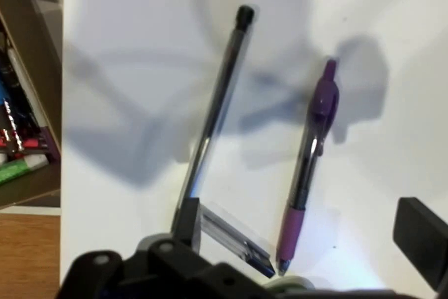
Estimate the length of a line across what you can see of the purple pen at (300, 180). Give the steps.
True span ≈ 12.9 cm
Edges: (276, 263), (336, 60)
Span in pixels = sqrt((336 - 276)^2 + (263 - 60)^2) = 212 px
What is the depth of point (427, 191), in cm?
24.4
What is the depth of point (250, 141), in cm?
20.5
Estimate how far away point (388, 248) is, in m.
0.258
